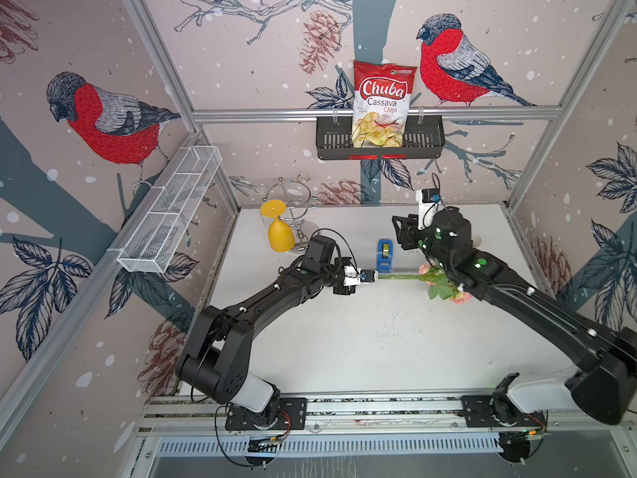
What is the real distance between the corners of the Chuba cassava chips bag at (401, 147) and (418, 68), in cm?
22.8
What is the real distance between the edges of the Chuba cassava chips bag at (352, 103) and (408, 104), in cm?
16.9
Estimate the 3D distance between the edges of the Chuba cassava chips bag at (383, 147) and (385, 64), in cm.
23.1
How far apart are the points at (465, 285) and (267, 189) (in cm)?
70.8
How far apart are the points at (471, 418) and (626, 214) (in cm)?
64.0
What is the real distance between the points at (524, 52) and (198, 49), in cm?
93.8
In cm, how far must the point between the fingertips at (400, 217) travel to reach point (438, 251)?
18.1
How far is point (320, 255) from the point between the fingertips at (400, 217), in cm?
23.0
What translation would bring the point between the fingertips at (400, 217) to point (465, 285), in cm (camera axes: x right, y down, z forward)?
9.0, 13.4, -21.5
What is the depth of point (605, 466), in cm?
68.4
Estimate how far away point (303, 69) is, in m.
0.87
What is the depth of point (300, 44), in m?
0.82
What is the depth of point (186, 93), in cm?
89.5
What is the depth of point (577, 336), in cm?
43.5
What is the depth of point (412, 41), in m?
0.82
